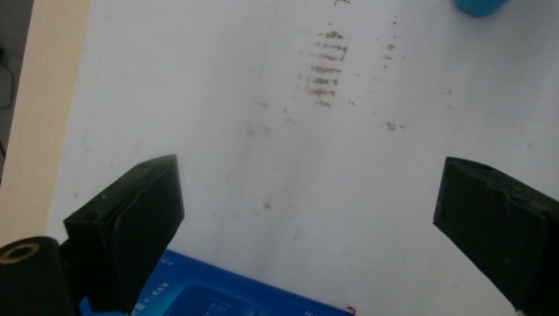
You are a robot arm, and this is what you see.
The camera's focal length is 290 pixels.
1. What distance is the box near (x=218, y=298) from the camera at? In m, please. Digits only.
0.256
2. What's the z-distance of the surface at (x=418, y=95) from the camera? In m, please. Digits only.
0.268
3. Who's farther from the camera here, the surface at (x=525, y=282) or the surface at (x=379, y=132)?
surface at (x=379, y=132)
